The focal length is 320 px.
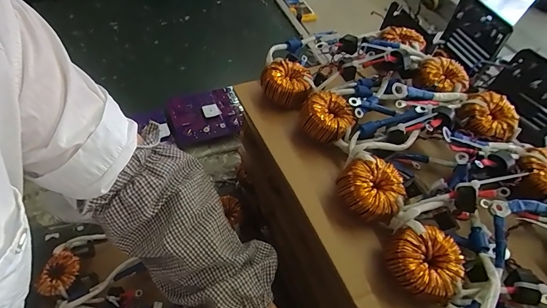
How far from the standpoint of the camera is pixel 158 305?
0.403 metres

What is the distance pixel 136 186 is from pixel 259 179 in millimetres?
235

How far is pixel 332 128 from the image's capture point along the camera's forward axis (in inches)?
14.48

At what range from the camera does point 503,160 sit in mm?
342

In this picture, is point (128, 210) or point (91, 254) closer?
point (128, 210)

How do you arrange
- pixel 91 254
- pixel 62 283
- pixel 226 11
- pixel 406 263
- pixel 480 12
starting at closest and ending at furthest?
pixel 406 263, pixel 62 283, pixel 91 254, pixel 480 12, pixel 226 11

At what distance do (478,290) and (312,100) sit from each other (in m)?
0.235

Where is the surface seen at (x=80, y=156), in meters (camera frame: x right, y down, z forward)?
(-0.154, 0.002, 0.247)

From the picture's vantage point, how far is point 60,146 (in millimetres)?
234

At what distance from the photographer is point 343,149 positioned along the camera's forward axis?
14.71 inches

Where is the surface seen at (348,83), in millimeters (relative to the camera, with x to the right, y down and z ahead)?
(95, -91, 422)

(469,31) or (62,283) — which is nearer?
(62,283)

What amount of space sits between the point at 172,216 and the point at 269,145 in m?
0.137

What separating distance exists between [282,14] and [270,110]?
686mm

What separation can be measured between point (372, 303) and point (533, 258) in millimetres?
185

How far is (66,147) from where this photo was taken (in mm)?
236

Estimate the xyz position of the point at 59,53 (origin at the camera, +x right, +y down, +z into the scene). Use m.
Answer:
(-0.168, -0.079, 0.241)

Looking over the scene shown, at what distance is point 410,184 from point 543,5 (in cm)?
136.4

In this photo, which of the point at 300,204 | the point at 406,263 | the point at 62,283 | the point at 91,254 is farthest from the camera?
the point at 91,254

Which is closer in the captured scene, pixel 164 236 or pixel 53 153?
pixel 53 153

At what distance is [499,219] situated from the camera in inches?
12.37

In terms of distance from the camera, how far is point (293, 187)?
351mm

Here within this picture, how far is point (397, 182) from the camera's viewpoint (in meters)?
0.331
